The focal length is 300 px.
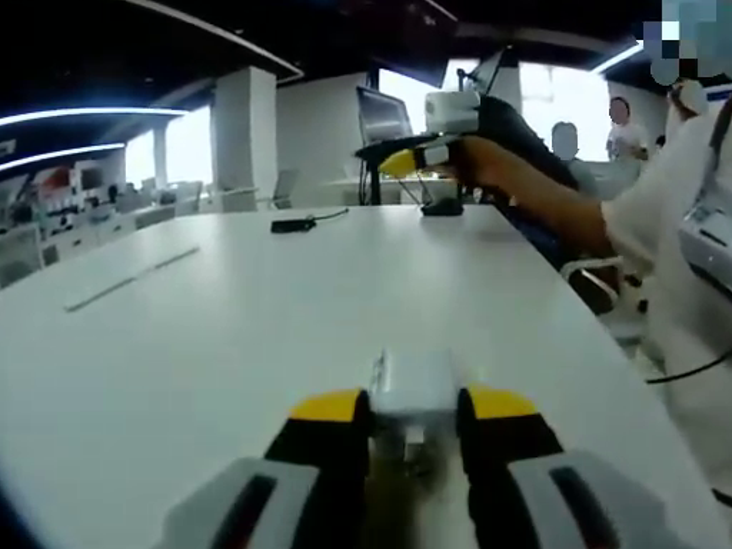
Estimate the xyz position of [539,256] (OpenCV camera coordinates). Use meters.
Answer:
(0.215, -0.020, 0.331)

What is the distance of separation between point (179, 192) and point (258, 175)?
1.968 m

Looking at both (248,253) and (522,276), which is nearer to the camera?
(522,276)

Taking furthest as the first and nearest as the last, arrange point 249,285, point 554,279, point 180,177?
point 180,177, point 249,285, point 554,279

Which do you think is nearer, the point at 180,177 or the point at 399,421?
the point at 399,421

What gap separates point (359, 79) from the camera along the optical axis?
176.20 inches

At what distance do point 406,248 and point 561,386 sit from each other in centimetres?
30.3

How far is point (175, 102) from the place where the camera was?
440.7 centimetres

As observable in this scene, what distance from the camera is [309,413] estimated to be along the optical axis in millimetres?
94

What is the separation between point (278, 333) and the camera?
222 mm

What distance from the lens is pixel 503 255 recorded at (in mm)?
348

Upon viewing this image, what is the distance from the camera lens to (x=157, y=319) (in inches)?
9.68

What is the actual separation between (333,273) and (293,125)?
18.456ft

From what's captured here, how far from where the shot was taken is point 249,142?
3.761m

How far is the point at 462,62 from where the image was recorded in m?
3.859

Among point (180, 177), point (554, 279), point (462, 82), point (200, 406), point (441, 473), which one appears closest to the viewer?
point (441, 473)

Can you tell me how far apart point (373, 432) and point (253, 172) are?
437.6 cm

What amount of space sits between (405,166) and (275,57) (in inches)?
179.44

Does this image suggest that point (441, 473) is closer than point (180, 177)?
Yes

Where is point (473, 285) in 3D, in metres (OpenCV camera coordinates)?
(0.103, 0.011, 0.276)

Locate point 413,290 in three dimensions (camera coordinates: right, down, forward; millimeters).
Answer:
(44, 15, 278)

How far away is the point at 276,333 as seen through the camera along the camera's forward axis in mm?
222

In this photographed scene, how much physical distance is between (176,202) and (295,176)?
1578 millimetres
